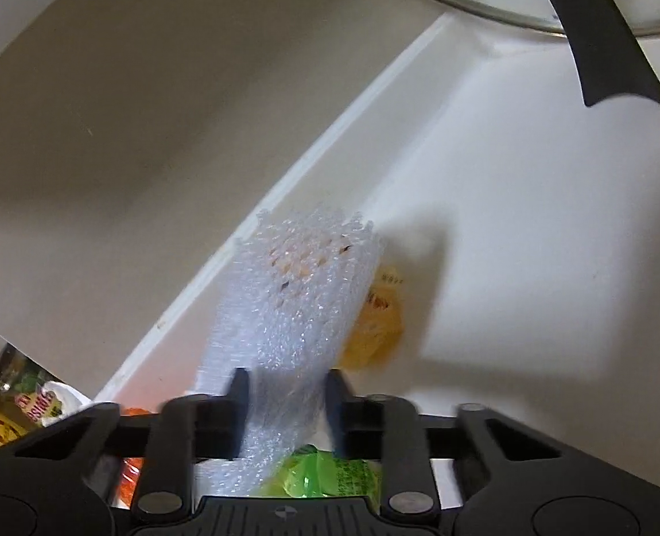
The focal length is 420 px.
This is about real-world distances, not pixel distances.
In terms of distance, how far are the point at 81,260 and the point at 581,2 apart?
332 millimetres

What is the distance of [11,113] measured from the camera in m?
0.20

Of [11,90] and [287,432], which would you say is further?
[11,90]

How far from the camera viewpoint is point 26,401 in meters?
0.37

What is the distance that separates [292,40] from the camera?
0.28 meters

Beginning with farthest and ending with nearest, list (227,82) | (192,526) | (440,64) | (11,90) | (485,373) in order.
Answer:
(440,64), (227,82), (11,90), (485,373), (192,526)

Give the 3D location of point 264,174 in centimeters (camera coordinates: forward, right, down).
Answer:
(29.4, -4.5, -6.6)

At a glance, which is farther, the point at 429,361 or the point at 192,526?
the point at 429,361

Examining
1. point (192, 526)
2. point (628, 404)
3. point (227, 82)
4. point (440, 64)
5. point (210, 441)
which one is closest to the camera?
point (192, 526)

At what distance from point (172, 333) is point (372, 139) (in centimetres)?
20.2

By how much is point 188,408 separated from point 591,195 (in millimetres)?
203

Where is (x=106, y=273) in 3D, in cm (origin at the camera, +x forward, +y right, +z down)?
(25.4, -14.6, 0.3)

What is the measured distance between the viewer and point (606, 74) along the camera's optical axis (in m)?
0.20

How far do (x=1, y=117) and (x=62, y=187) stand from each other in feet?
0.21

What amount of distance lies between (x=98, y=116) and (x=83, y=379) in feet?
0.59

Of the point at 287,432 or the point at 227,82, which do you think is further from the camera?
the point at 227,82

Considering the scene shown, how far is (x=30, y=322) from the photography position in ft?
0.77

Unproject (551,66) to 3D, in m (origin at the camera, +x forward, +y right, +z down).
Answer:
(0.277, 0.177, -0.156)

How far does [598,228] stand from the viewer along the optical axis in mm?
173

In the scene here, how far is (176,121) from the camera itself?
0.26 m

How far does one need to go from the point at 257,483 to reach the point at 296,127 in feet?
0.79

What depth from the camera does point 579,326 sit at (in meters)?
0.15

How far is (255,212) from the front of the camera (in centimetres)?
29.2
